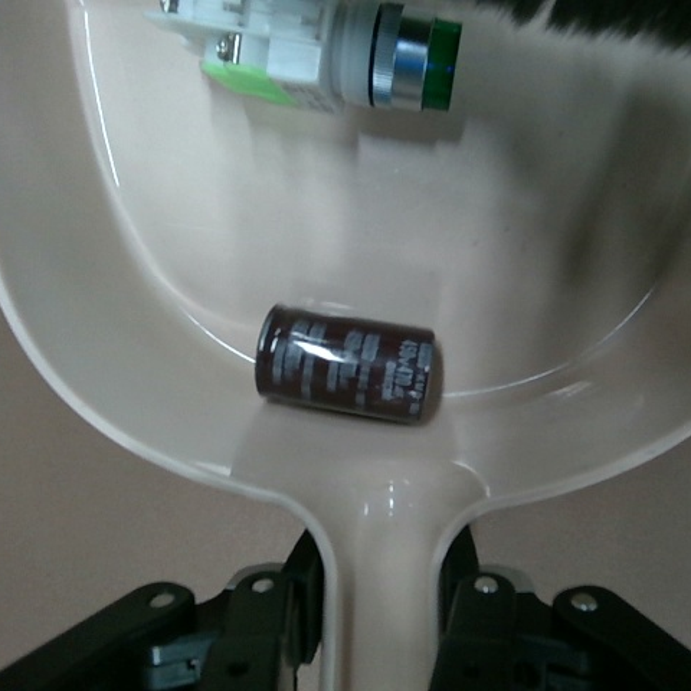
The true width of the dark cylinder is 30 mm.
The vector from the white-grey block seen at (x=311, y=52) to the dark cylinder seen at (x=347, y=363) has a length of 90 mm.
